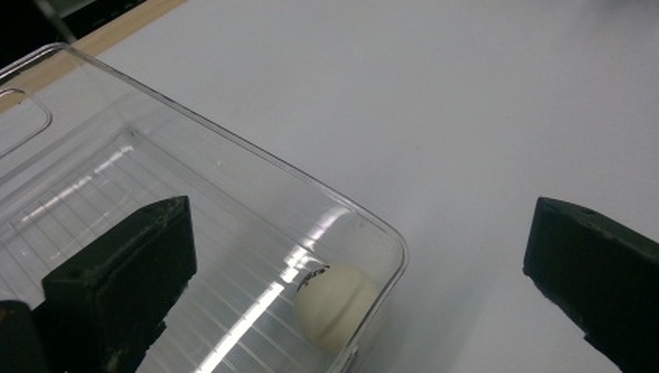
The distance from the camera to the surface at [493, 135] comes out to 243 mm.
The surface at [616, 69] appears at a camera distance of 270 mm.
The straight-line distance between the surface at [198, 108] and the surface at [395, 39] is 192 mm.
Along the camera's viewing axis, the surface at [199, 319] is 187 mm out.
